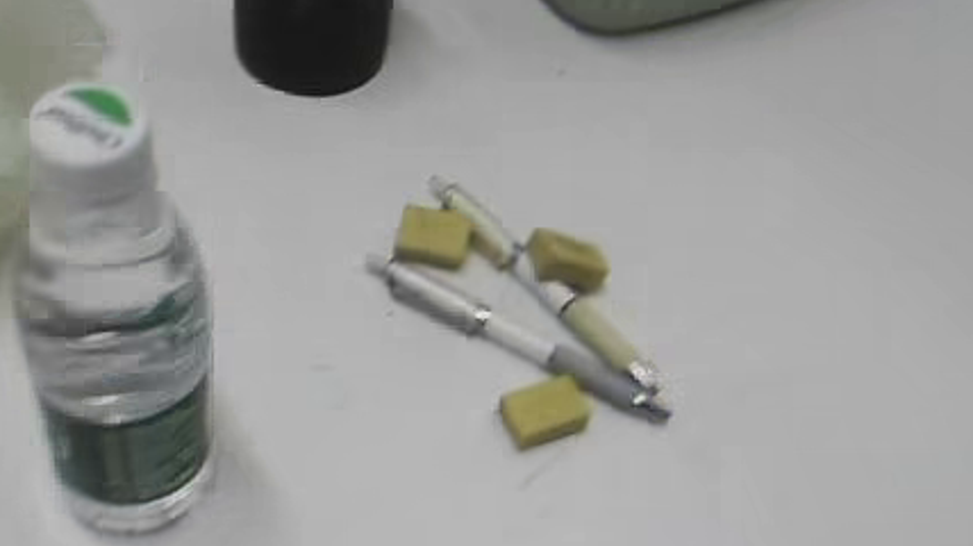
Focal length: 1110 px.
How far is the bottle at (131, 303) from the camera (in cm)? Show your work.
True span ≈ 5.6 cm
Edge pixels: (16, 322), (207, 292)
Apparent span = √((207 − 16)² + (322 − 292)²) = 193 px
Depth = focal length × true span / apparent span = 1110 × 5.6 / 193 = 32.2 cm
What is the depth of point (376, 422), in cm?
44.8
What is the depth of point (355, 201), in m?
0.512
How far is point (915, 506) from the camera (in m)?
0.450
